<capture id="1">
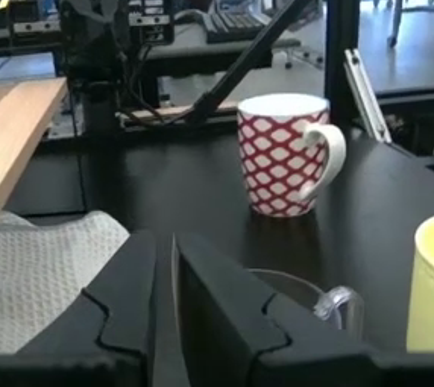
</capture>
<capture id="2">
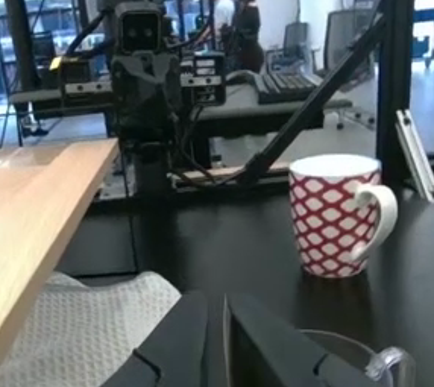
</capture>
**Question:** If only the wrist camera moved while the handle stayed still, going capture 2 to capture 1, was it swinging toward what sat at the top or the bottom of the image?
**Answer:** the bottom

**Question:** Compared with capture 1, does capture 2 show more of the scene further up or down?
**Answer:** up

